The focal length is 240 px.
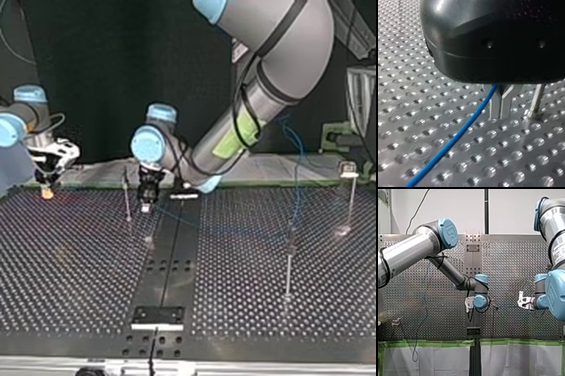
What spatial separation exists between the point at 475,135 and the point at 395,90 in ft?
0.32

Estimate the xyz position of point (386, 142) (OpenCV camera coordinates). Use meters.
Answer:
(-0.061, 0.036, 0.174)

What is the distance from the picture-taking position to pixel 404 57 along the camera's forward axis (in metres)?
0.30

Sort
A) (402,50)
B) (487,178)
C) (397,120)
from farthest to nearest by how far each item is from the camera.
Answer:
(402,50), (397,120), (487,178)

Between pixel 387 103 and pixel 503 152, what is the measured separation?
11.1 cm

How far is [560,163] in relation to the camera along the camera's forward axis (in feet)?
0.57

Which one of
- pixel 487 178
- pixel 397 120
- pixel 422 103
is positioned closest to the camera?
pixel 487 178

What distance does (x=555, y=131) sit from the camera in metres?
0.21

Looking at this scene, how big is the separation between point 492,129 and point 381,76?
0.439ft

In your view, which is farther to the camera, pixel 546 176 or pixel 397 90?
pixel 397 90

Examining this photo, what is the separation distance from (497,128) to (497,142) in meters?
0.02

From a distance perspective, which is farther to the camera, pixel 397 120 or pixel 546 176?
pixel 397 120

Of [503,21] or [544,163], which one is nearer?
[503,21]

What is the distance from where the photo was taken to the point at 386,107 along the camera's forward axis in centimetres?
21.1

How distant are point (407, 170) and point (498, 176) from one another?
0.06 metres

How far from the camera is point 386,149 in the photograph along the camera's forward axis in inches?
6.64

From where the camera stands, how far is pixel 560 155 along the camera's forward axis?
0.18 metres

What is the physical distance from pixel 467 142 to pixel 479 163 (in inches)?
0.86

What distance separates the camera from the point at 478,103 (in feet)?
0.76

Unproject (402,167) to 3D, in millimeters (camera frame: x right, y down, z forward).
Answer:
(-45, 49, 157)

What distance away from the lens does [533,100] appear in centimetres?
21.7

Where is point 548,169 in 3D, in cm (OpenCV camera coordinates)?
(5.6, 5.5, 16.8)

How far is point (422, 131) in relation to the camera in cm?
18.9
